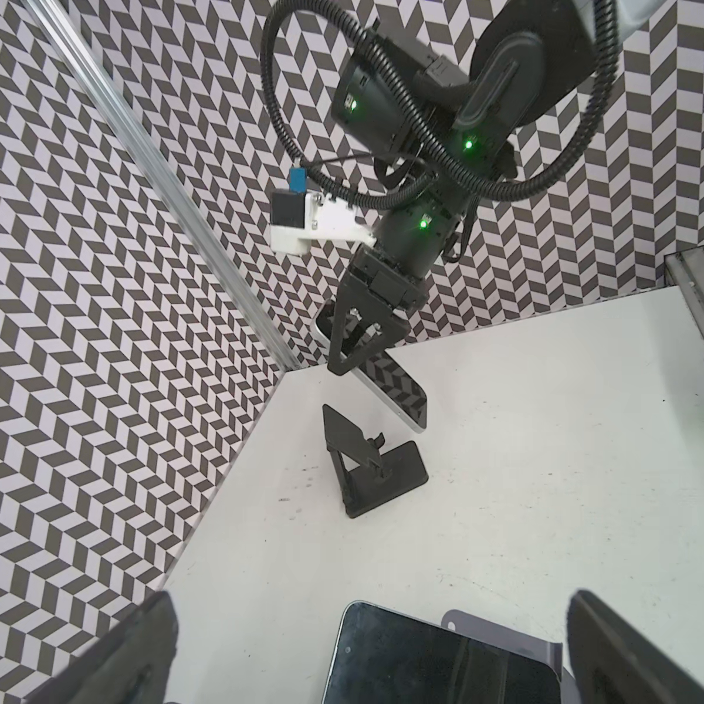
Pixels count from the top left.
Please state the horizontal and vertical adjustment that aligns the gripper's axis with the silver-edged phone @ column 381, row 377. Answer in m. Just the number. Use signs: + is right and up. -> 0.021, -0.071
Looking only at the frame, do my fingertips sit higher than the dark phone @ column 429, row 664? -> yes
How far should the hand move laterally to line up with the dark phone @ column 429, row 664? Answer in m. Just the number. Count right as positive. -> 0.042
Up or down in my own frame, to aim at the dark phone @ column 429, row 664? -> down
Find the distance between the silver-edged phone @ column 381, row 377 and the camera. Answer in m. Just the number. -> 0.364
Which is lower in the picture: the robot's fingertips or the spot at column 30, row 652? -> the spot at column 30, row 652
